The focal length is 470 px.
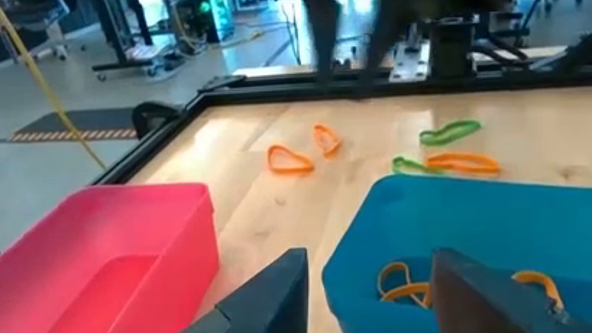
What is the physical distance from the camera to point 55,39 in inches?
194.70

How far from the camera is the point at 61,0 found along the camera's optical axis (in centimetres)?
447.4

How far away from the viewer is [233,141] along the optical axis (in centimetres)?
60.6

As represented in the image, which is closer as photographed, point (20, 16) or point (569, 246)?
point (569, 246)

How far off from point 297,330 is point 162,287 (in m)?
0.22

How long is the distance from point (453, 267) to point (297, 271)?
0.101 ft

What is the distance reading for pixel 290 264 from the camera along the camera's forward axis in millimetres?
95

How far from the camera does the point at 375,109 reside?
24.38 inches

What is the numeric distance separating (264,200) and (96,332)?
18.9 centimetres

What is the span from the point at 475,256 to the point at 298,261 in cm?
26.2

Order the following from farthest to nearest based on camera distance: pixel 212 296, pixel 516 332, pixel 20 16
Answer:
1. pixel 20 16
2. pixel 212 296
3. pixel 516 332

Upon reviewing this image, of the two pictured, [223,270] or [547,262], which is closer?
[547,262]

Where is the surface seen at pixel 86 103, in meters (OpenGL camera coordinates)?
(-1.596, 0.476, -3.724)

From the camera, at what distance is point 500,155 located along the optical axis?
18.09 inches

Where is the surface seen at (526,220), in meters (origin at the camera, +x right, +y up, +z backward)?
(0.152, -0.036, -0.297)

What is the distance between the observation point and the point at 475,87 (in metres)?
0.61

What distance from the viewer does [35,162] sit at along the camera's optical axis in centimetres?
294.8

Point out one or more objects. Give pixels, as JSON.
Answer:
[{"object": "blue basket", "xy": [527, 278]}]
